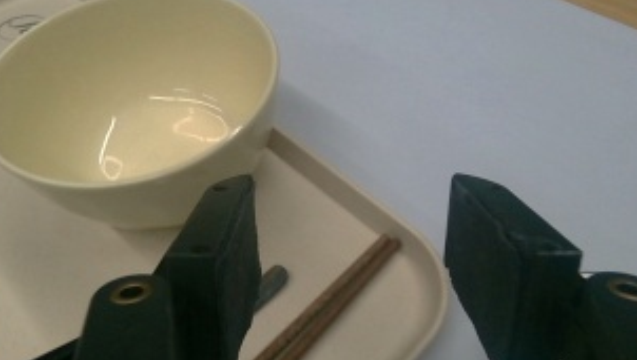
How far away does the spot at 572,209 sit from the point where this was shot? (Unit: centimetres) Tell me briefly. The camera sees the spot at 572,209 at a depth of 22.2 centimetres.
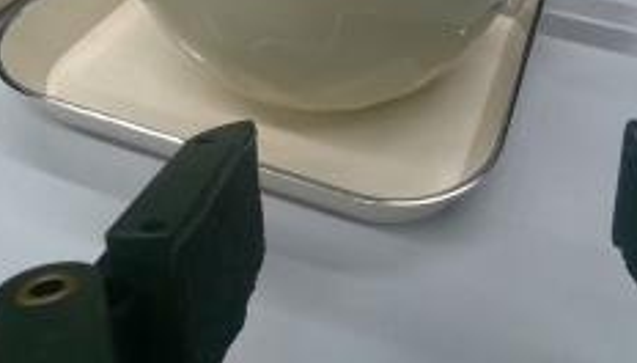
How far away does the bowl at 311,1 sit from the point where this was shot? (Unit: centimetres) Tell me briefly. The camera sees the bowl at 311,1 at a depth of 11.9 centimetres.
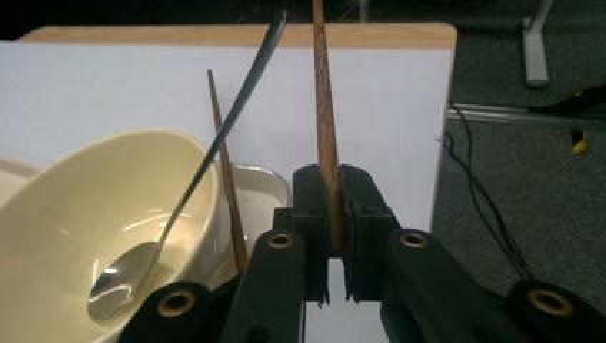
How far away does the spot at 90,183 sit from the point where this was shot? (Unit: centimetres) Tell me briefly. The camera sees the spot at 90,183 at a depth of 18.4 centimetres.
